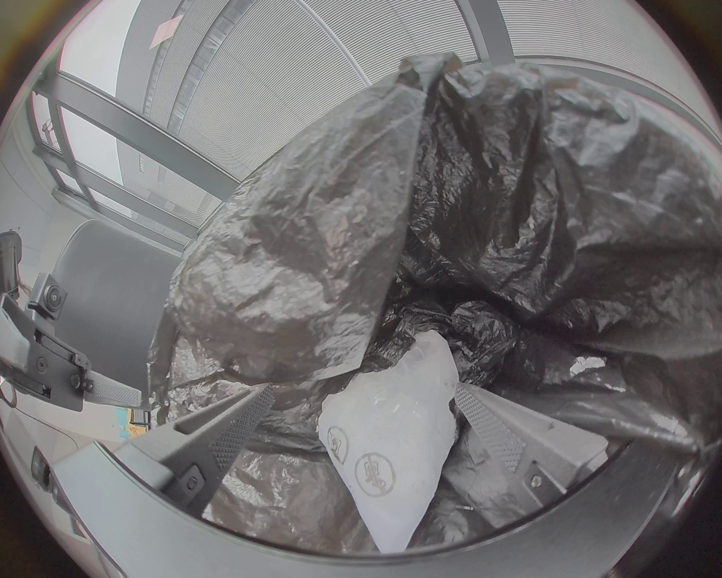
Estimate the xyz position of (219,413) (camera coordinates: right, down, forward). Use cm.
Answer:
(-5.2, 4.6, 5.4)

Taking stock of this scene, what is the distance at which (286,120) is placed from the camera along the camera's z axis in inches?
25.10

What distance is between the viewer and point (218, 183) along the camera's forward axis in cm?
95.9

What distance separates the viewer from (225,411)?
5.5 centimetres

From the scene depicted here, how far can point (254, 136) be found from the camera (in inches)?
28.37

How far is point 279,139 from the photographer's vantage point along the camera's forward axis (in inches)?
29.23

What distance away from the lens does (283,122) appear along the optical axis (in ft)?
2.111

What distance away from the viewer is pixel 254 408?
0.072m

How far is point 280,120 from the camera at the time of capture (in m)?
0.637

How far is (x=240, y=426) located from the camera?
58 millimetres
